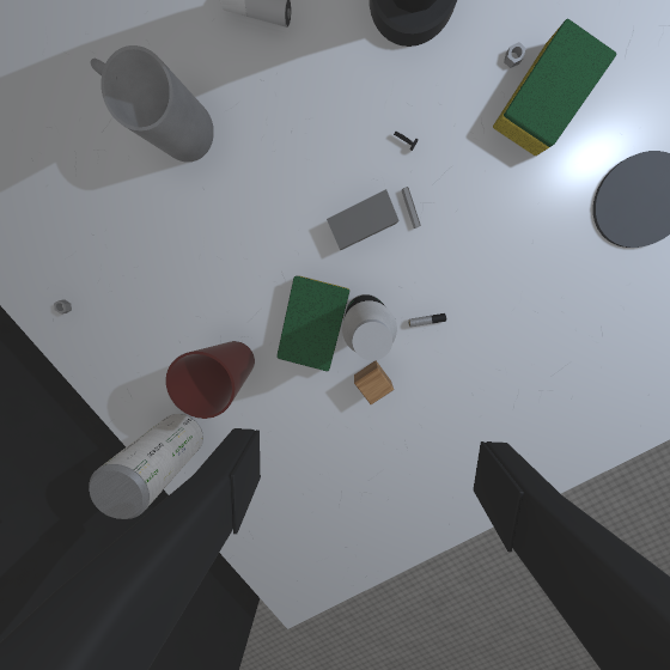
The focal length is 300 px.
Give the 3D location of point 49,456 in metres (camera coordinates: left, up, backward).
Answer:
(0.430, -0.183, -0.447)

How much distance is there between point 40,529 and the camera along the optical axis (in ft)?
1.29

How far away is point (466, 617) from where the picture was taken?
1.23m

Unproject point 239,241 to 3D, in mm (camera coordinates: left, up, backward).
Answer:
(118, 117, -368)

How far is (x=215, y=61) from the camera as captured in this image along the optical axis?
33.0 cm

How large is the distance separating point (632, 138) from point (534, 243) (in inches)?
5.46

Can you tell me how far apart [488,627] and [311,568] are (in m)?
1.33

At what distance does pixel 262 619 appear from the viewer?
4.274 feet

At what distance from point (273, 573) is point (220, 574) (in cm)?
17.2

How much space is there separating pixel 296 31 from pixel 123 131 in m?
0.23

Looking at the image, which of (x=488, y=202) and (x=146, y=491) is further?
(x=488, y=202)

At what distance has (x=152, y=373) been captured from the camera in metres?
0.41

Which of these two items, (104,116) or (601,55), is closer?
(601,55)

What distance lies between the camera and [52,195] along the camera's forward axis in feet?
1.22

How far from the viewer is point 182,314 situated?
15.42 inches

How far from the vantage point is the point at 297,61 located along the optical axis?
0.32m
